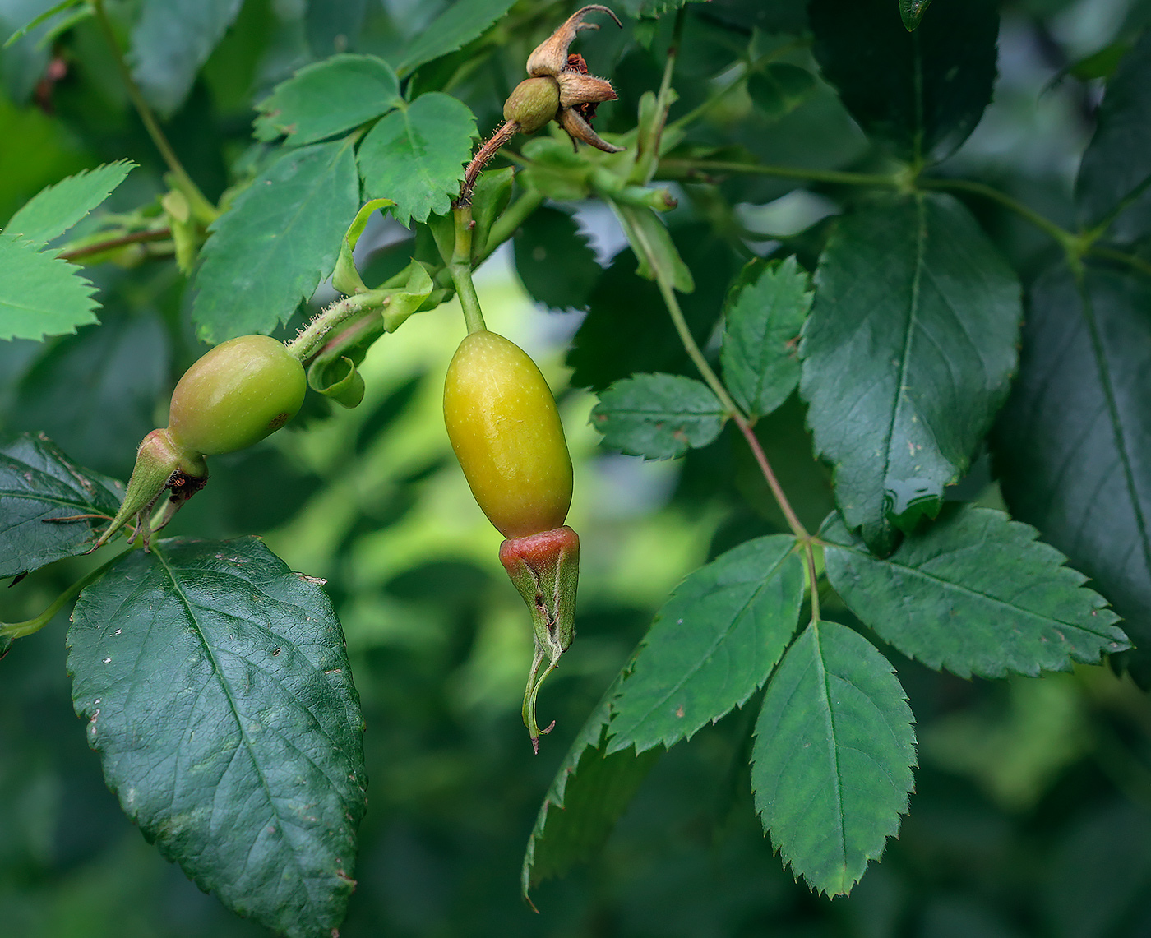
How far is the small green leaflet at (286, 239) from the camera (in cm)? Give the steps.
Edge pixels: (355, 156), (197, 331)
Actual size ≈ 2.6 cm
Size in pixels = √((355 - 197)² + (331 - 156)²) = 236 px
Focal length ≈ 2560 px
Depth = focal length · actual size / size in pixels = 2560 · 2.6 / 236 = 28.2 cm
